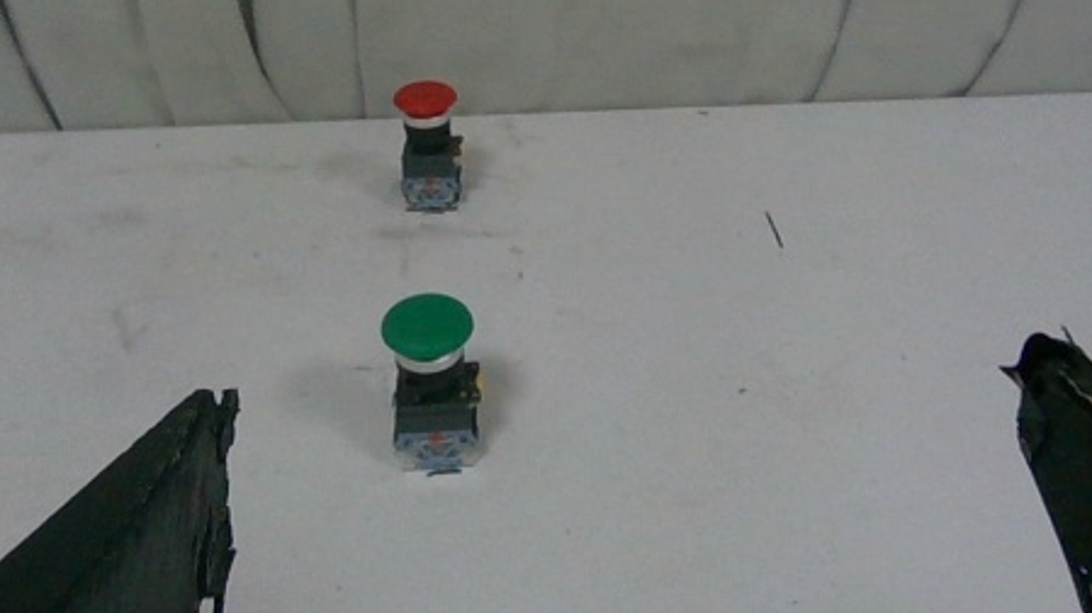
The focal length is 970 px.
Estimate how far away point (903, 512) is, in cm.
40.6
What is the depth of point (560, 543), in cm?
39.9
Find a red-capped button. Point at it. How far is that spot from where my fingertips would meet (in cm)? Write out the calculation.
Where the fingertips would meet: pixel (583, 394), depth ≈ 10.0 cm
Red-capped button: pixel (421, 98), depth ≈ 58.4 cm
Forward = object depth - fingertip depth = 58.4 - 10.0 = 48.4 cm
Right of the fingertips ≈ -5.9 cm
Down from the fingertips ≈ -7.0 cm
Distance = √(forward² + right² + down²) = √(48.4² + (-5.9)² + (-7.0)²) = 49.3 cm
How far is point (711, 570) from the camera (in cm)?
38.6
